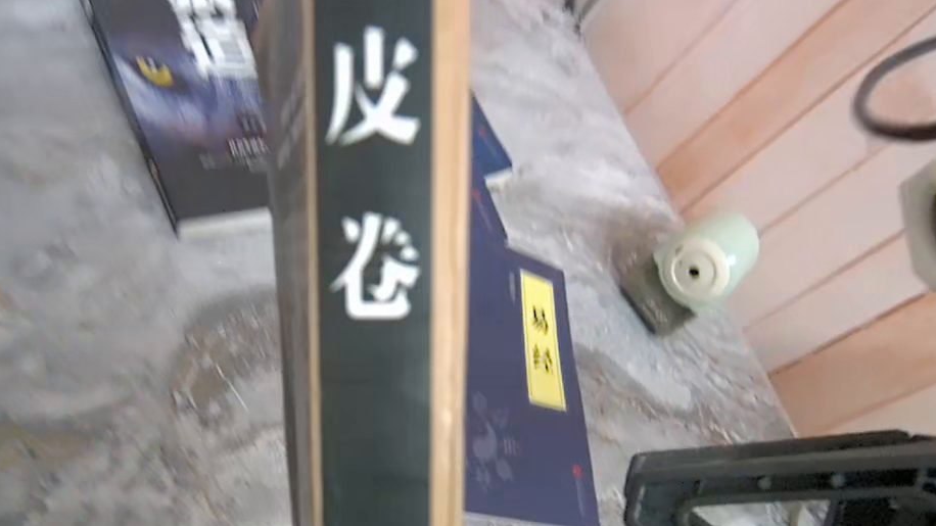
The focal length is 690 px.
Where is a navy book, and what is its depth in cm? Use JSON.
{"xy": [531, 480], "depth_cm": 41.3}
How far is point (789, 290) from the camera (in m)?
0.658
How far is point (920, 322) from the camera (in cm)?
58.4
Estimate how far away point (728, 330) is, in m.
0.604
